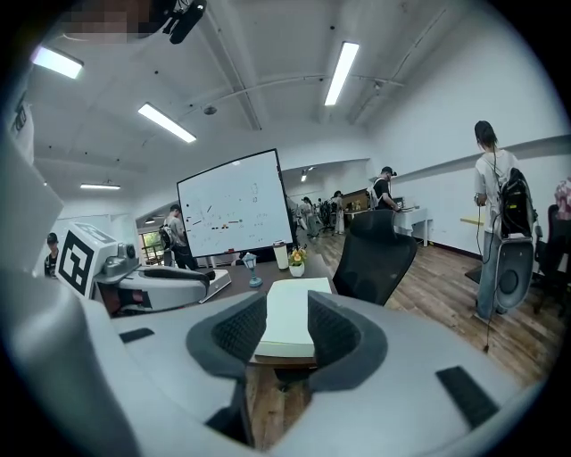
**Question:** Can you tell how far the folder at <292, 302> is from the camera? Report lengths in centimeters.
**Answer:** ~43 cm

**Question:** Compute the norm of the vector from the spot at pixel <248, 215> to the spot at pixel <264, 200>. Report lengths in centimeters.
**Answer:** ~21 cm

**Question:** So how far is the spot at pixel <186, 211> from the folder at <292, 302>? Report lengths in centimeters.
**Answer:** ~147 cm

**Question:** what's the real distance the spot at pixel <260, 195> to the spot at pixel <195, 131>
Report lengths in centimeters.
**Answer:** ~344 cm

**Question:** What is the distance between the spot at pixel <330, 129> and the spot at pixel <235, 164>, measured point to point? Report lengths in centimeters.
**Answer:** ~308 cm

**Question:** depth of the spot at pixel <195, 131> relative to the spot at pixel <248, 215>, how much more
Report lengths in centimeters.
**Answer:** ~151 cm

